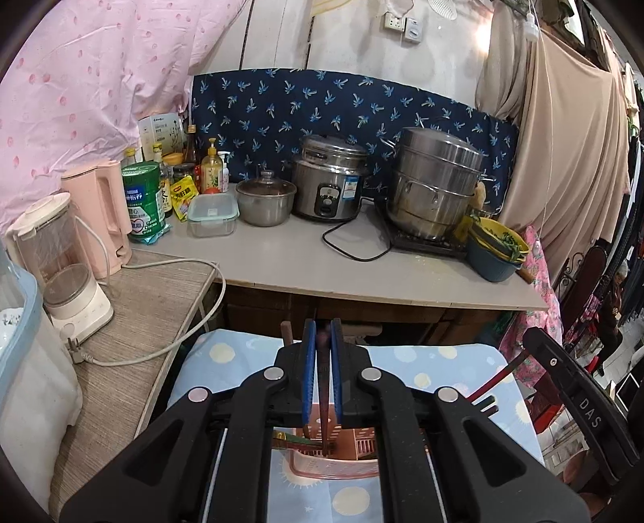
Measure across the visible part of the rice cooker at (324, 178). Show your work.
True size ≈ 22.4 cm
Edges: (292, 175), (363, 182)
Size in the image = √((363 − 292)² + (182 − 175)²) = 71 px
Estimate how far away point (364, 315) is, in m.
0.717
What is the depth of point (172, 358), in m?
0.311
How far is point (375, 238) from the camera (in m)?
0.779
